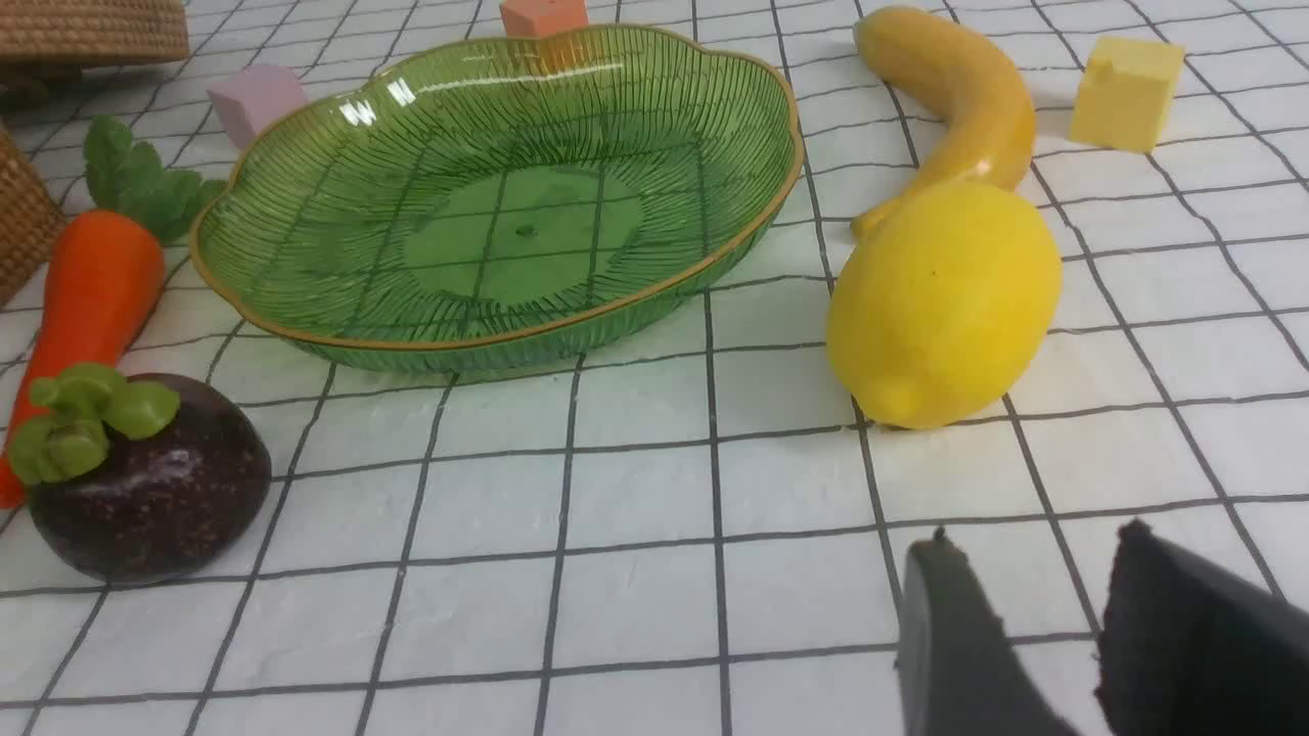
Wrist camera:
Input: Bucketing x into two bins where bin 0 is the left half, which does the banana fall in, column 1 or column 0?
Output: column 1
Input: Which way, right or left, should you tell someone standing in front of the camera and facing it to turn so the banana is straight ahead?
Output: left
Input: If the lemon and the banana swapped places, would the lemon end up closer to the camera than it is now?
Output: no
